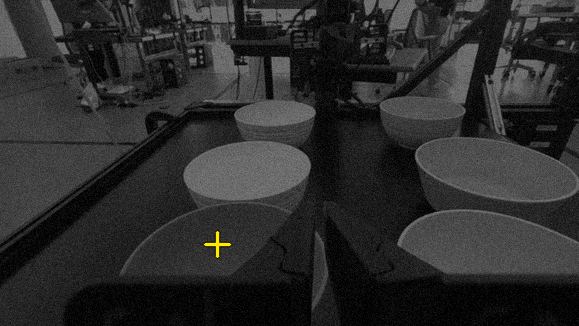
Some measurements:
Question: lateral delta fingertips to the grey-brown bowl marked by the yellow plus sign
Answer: Estimate: 8.3 centimeters to the left.

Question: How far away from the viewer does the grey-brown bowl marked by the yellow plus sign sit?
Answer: The depth is 28.6 centimeters.

